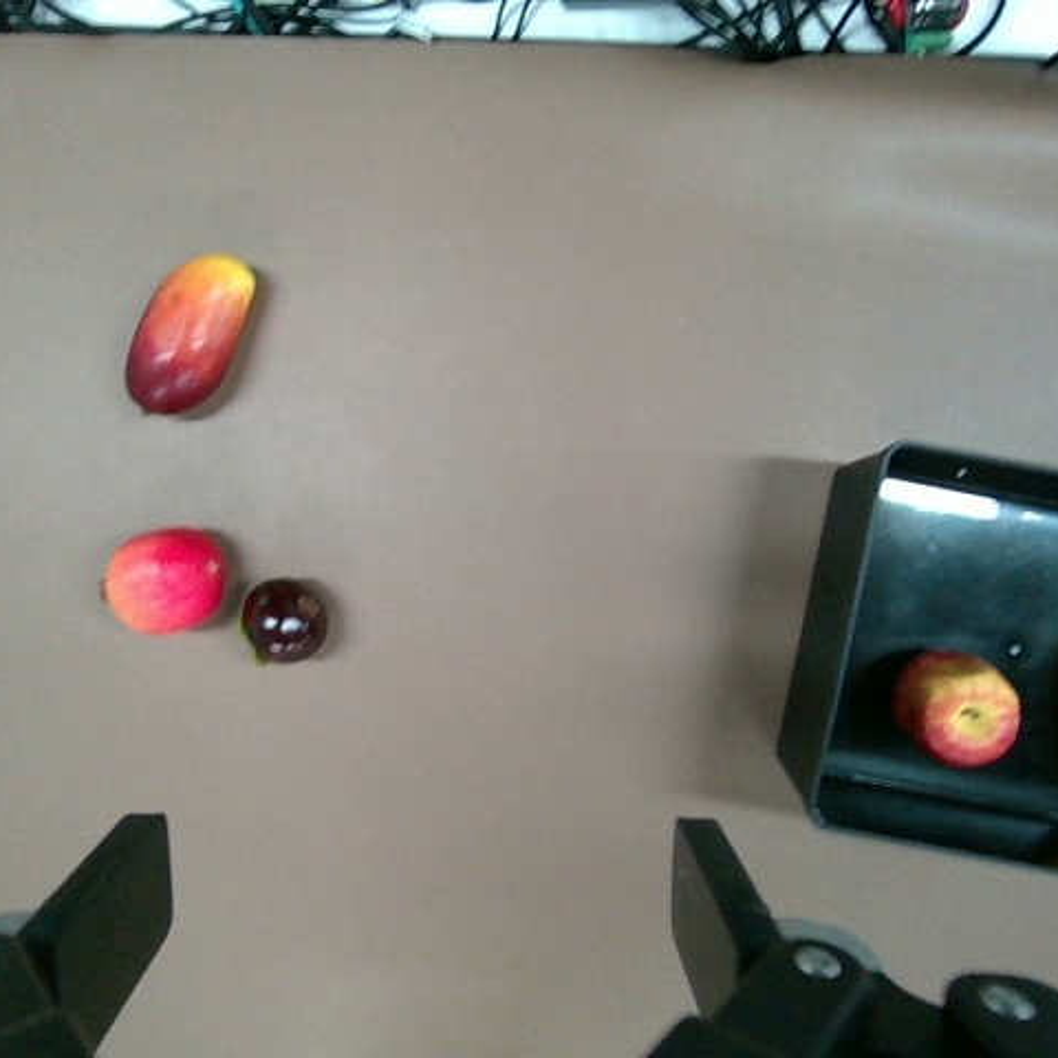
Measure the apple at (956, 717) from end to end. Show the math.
Real size: about 7.3 cm
Edges: (956, 653), (956, 765)
Size in pixels = 765 - 653 = 112 px
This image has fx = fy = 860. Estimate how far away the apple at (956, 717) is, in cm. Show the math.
Depth = focal length * real size / size in pixels = 860 * 7.3 / 112 = 56.1 cm
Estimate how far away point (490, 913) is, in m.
0.635
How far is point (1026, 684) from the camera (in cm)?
61.0
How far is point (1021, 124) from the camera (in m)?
0.583
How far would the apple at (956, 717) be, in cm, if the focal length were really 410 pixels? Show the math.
Depth = focal length * real size / size in pixels = 410 * 7.3 / 112 = 26.7 cm
